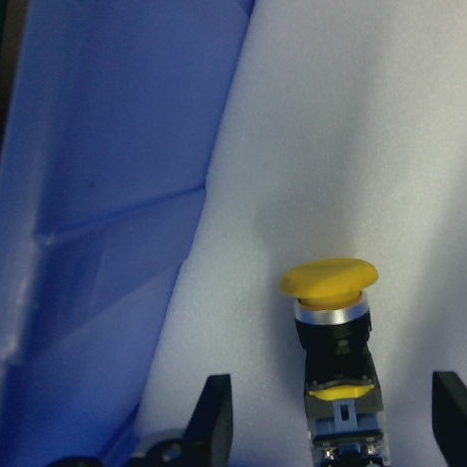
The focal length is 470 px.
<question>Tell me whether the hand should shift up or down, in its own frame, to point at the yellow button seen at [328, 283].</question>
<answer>up</answer>
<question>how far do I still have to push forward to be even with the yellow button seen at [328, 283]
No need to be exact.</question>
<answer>approximately 0.02 m</answer>
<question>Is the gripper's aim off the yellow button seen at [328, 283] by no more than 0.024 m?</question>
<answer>no</answer>
